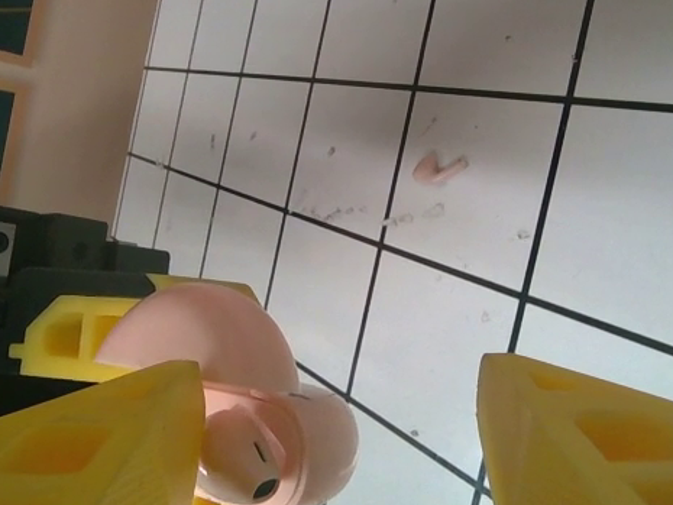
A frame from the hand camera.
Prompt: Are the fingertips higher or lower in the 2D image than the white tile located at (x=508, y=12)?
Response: Lower

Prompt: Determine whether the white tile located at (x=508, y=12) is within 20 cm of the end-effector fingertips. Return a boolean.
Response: False

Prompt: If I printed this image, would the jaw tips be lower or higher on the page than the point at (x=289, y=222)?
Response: Lower

